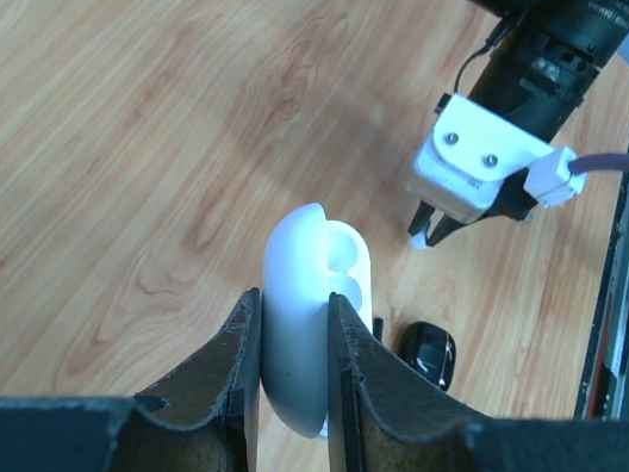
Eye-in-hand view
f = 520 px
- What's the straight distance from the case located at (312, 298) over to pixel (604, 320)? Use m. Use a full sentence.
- The vector from the case located at (312, 298) to pixel (604, 320) has a length of 0.492m.
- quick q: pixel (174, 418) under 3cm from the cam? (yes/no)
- No.
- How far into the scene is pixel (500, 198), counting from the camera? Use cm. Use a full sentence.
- Seen from the camera, pixel (500, 198) lies at a depth of 23.7cm.
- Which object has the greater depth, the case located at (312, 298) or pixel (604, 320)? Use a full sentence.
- In this photo, of the case located at (312, 298) and pixel (604, 320), the more distant one is pixel (604, 320).
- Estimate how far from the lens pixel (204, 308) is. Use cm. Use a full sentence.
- Relative to the camera, pixel (204, 308) sits at a depth of 32.8cm.
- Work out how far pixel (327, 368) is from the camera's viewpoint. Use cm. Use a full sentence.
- Measured from the camera, pixel (327, 368) is 13.0cm away.
